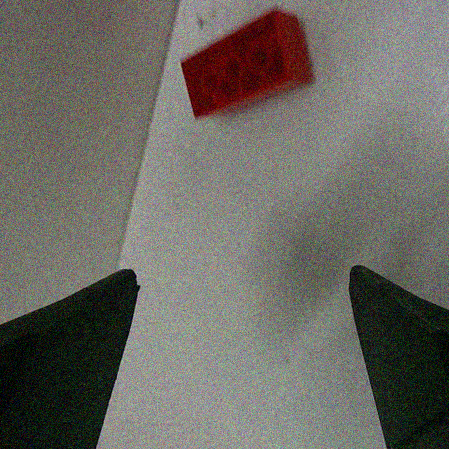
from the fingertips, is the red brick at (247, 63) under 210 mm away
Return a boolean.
True
